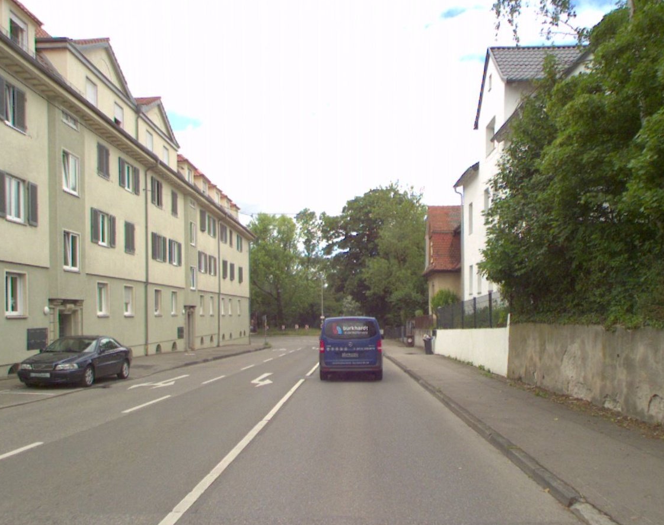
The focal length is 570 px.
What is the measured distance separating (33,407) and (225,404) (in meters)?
4.12

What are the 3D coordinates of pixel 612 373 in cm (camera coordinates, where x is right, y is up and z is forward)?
(473, -187, 961)

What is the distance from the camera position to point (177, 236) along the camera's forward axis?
115 feet

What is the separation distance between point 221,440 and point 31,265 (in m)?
14.1

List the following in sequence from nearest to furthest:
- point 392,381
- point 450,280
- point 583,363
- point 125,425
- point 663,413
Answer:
point 663,413 < point 125,425 < point 583,363 < point 392,381 < point 450,280

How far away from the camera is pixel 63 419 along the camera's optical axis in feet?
33.0

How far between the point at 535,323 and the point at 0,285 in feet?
50.1

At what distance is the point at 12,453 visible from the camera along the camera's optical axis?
7.09 metres

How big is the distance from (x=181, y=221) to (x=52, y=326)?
53.6ft

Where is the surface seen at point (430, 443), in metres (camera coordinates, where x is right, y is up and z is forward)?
(1.32, -2.43, 7.58)

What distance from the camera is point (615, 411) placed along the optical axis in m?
9.23

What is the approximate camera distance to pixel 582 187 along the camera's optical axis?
414 inches

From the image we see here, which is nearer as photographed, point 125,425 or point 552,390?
point 125,425

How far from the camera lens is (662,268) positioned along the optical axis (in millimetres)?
8393

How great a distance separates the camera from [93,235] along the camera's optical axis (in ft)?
77.5

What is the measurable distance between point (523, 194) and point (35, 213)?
50.5 feet

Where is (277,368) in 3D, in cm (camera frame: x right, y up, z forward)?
(-217, -419, 2251)

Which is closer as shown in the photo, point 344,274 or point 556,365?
point 556,365

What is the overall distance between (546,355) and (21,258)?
15885mm

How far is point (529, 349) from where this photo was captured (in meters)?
14.1

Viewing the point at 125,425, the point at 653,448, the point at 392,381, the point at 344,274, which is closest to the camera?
the point at 653,448

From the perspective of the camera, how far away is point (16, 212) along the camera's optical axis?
18738 mm

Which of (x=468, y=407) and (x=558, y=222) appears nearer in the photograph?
(x=468, y=407)
